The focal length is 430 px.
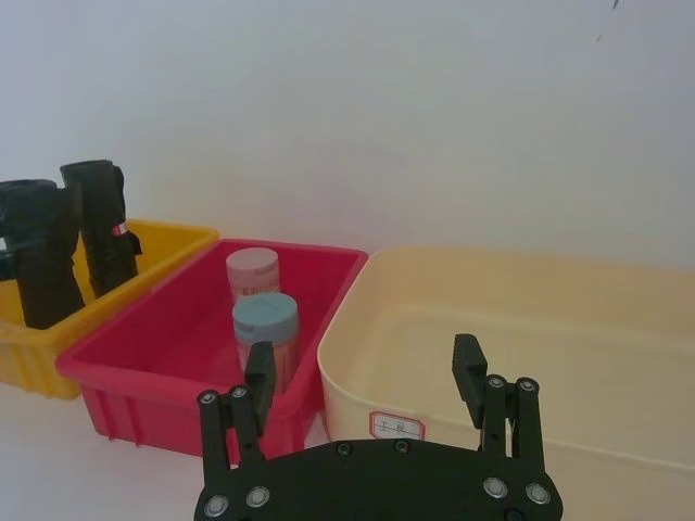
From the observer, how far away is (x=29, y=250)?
34.0cm

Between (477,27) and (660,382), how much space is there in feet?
1.173

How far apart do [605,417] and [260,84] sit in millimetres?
472

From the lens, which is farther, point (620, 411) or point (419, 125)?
point (419, 125)

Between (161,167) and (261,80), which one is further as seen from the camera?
(161,167)

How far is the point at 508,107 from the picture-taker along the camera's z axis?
417 millimetres

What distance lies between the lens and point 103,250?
0.437m

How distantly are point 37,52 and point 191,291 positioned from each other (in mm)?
415

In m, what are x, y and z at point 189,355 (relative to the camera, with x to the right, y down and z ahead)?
(-0.148, 0.088, 0.394)

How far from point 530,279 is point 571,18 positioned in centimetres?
23.9

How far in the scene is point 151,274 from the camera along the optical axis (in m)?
0.406

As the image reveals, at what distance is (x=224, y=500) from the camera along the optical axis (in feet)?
0.333

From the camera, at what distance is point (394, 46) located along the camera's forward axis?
1.401ft

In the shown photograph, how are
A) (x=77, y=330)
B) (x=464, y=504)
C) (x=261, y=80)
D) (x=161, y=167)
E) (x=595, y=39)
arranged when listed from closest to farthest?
1. (x=464, y=504)
2. (x=77, y=330)
3. (x=595, y=39)
4. (x=261, y=80)
5. (x=161, y=167)

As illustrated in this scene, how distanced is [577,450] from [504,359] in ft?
0.620

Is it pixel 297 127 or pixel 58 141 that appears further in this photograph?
pixel 58 141

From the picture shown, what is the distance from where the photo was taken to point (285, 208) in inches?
21.30

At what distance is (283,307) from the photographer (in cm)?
32.3

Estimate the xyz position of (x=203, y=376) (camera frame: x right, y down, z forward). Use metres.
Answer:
(-0.127, 0.101, 0.371)

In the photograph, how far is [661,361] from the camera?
0.382 metres

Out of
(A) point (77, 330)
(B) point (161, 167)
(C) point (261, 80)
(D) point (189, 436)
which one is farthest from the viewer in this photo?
(B) point (161, 167)

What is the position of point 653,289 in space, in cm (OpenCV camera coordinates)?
(29.0, 2.7, 40.3)

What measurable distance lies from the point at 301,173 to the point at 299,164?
0.42 inches
